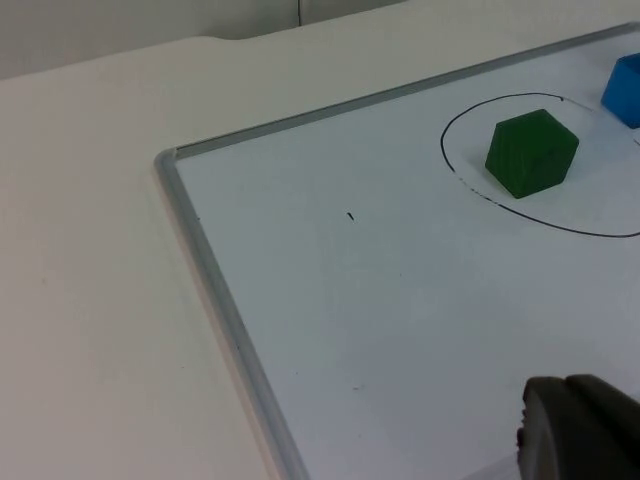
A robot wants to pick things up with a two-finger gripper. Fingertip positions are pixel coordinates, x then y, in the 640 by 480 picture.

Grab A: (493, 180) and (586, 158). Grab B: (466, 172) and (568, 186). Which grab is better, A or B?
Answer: A

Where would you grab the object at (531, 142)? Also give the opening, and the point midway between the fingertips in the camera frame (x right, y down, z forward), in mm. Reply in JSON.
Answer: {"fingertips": [[479, 155], [578, 163]], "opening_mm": 83, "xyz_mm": [178, -80, 537]}

